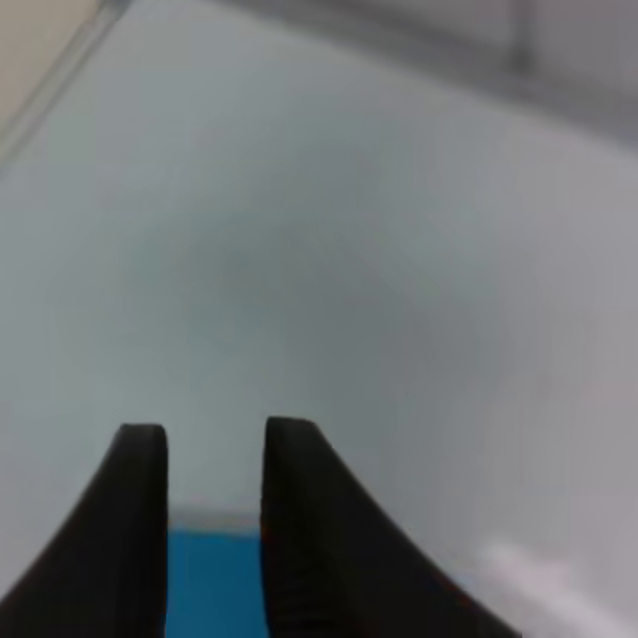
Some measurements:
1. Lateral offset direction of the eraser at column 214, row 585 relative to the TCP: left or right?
right
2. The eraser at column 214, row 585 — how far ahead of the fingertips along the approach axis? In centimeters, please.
19.8 cm
